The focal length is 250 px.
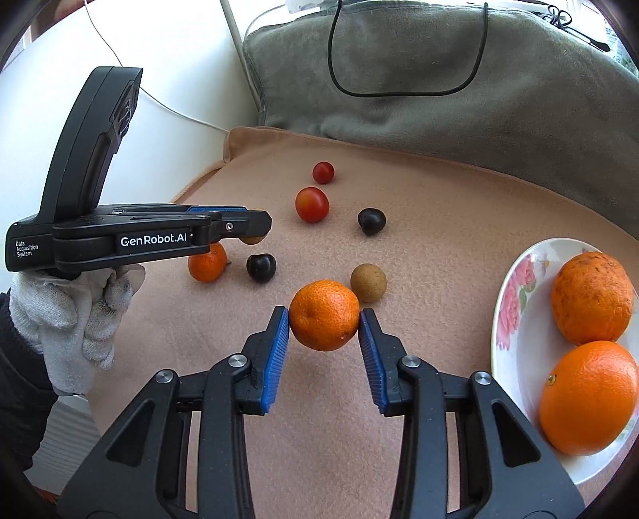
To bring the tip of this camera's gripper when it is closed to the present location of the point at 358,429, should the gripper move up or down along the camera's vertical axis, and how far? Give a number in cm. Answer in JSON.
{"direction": "down", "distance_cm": 6.4}

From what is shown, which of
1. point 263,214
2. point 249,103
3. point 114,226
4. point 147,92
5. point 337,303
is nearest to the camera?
point 114,226

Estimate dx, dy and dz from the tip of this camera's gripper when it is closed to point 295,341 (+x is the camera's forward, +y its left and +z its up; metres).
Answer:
(0.031, 0.018, -0.024)

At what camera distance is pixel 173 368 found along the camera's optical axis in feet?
0.513

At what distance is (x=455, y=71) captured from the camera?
158mm

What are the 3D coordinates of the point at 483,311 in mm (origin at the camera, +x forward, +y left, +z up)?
(140, -112, -41)

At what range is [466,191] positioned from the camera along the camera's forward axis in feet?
0.706

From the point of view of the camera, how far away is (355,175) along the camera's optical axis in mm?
269

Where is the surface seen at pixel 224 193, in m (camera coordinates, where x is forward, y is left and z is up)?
(0.311, 0.131, 0.080)

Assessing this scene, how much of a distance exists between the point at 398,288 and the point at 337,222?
8.9 centimetres

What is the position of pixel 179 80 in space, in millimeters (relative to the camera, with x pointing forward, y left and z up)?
(249, 206, 249)

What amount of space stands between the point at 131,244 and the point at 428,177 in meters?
0.264

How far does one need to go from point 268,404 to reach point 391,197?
0.702 ft

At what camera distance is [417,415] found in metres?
0.053

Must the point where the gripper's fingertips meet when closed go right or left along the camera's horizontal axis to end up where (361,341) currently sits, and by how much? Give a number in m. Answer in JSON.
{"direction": "right", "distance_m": 0.018}

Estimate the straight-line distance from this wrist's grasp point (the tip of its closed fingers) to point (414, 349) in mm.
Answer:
63

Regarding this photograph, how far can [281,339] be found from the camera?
100mm

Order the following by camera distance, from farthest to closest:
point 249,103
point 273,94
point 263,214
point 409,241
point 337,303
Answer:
point 249,103, point 273,94, point 409,241, point 263,214, point 337,303

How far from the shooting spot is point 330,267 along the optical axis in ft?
0.645

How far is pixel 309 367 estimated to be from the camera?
0.478 feet

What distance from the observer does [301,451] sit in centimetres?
10.7

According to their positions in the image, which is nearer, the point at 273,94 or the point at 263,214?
the point at 263,214

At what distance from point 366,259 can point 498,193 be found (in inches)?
6.36

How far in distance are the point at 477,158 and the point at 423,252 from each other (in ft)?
0.424

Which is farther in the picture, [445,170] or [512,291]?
[445,170]

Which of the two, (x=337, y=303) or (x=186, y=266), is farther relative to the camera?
(x=186, y=266)

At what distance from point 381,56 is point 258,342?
0.874 feet
